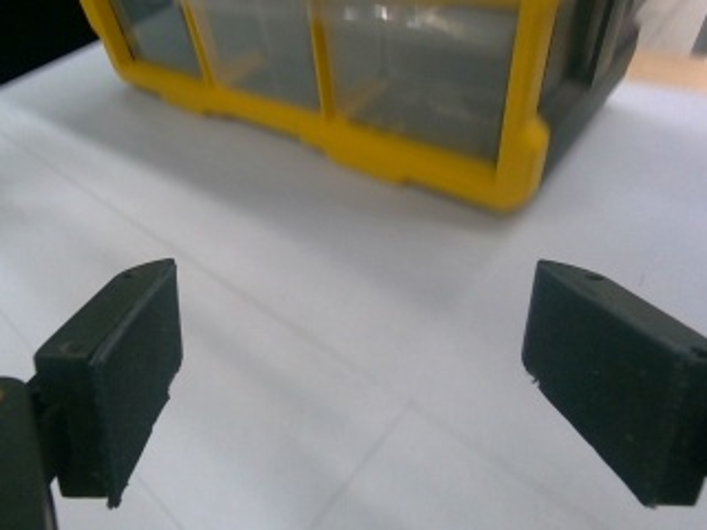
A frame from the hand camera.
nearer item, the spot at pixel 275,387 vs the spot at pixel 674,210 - The spot at pixel 275,387.
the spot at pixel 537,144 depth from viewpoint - 230 millimetres.
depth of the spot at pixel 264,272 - 260 millimetres.
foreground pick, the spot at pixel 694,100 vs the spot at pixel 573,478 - The spot at pixel 573,478.
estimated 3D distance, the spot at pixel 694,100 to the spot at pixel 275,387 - 327 millimetres.
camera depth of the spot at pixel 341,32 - 267 millimetres.
